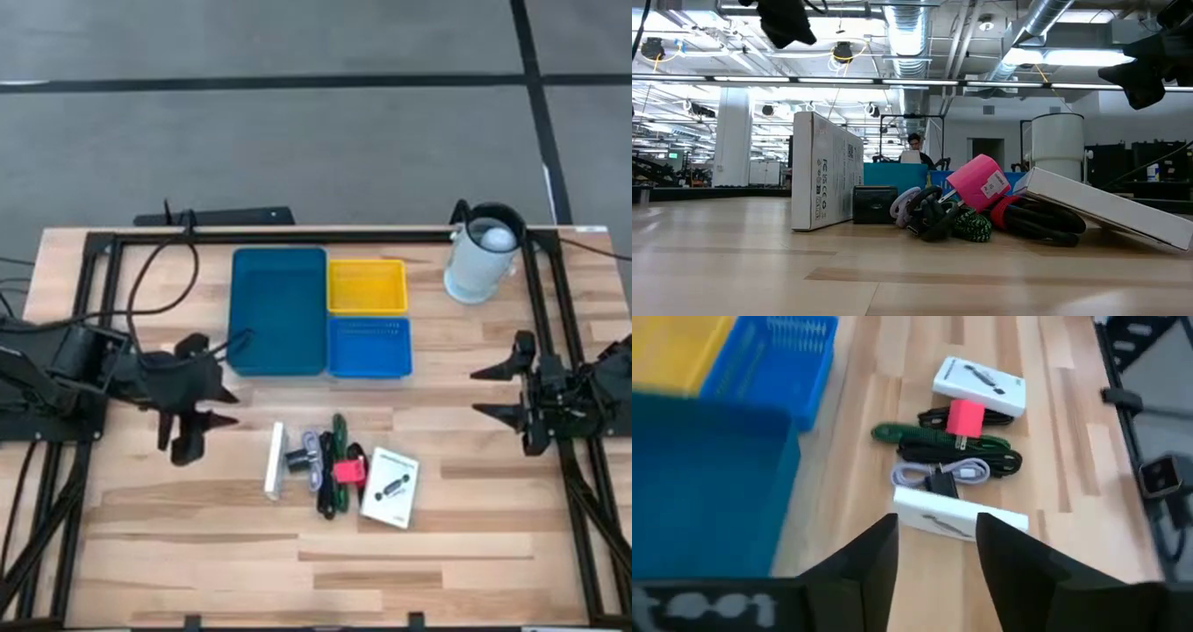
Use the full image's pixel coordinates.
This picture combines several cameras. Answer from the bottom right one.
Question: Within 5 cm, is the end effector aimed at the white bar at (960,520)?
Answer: No

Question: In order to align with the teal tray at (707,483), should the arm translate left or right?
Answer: left

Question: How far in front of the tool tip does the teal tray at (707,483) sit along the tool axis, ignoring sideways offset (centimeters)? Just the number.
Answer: 18.7

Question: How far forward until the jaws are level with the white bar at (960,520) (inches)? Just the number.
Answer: 4.7

